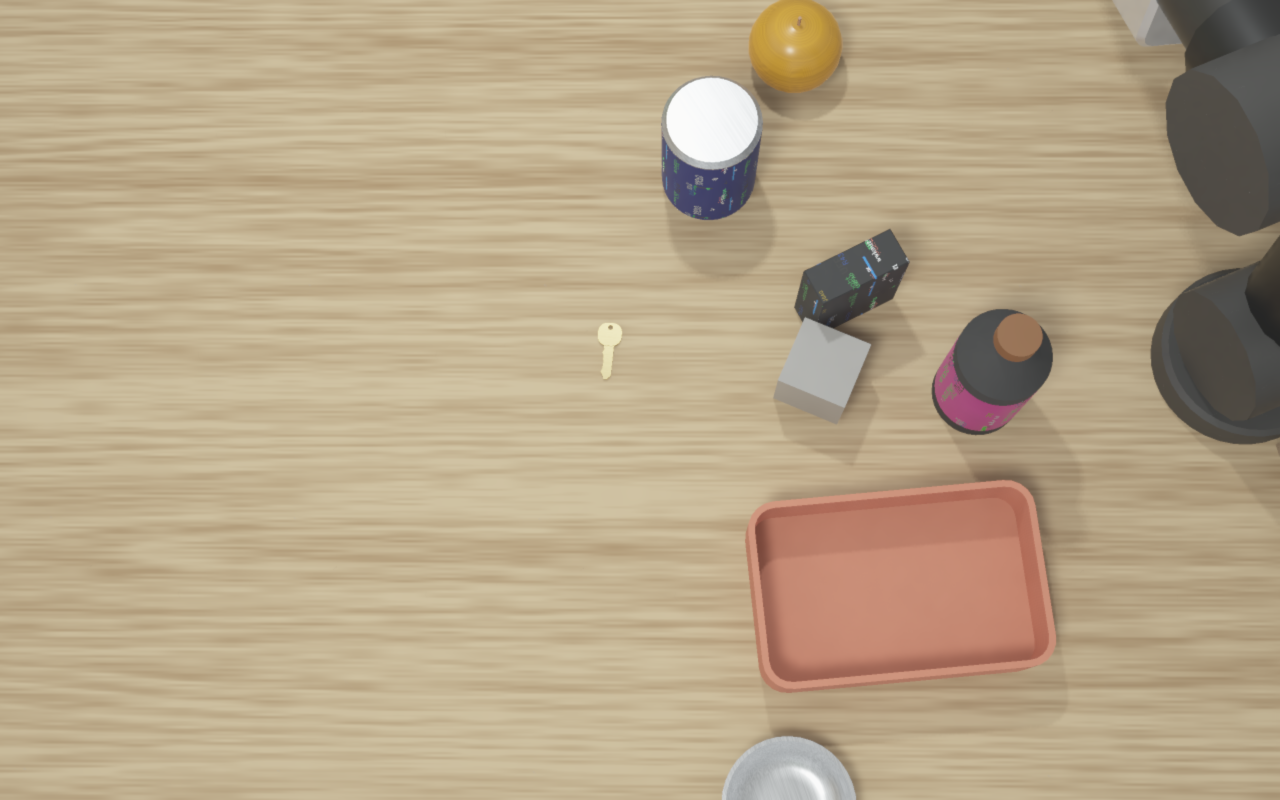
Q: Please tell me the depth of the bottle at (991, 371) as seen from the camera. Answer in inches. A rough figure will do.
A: 41 inches.
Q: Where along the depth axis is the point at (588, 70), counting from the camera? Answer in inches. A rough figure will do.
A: 49 inches.
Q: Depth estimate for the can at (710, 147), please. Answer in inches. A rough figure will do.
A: 43 inches.
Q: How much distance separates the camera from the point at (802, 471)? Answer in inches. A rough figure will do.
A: 45 inches.
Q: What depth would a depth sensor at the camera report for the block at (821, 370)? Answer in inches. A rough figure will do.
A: 44 inches.
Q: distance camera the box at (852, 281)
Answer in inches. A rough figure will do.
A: 43 inches.
